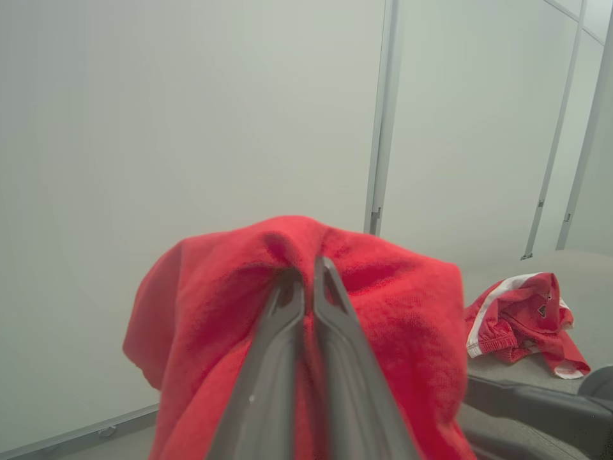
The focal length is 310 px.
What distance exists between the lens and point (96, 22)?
511 millimetres

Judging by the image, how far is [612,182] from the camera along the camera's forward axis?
1.182m

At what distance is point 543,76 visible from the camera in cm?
116.5

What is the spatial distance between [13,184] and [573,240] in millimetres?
1857

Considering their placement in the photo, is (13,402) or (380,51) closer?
(13,402)

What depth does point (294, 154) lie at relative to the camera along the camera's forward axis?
2.501 ft

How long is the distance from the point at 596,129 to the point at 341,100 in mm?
1188

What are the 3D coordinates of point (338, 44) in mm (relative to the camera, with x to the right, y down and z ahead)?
(76, -439, 747)

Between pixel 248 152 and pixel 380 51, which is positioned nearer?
pixel 248 152

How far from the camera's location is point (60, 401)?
611 mm

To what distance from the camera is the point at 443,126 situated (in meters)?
0.982

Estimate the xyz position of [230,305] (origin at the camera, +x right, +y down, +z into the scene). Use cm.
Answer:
(-2.1, 2.1, 8.6)

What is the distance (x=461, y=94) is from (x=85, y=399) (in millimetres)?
1290

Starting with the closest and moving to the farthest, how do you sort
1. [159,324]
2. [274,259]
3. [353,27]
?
[274,259], [159,324], [353,27]

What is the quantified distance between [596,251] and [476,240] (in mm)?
531

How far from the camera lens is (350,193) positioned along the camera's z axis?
2.911ft

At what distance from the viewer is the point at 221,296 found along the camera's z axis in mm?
85
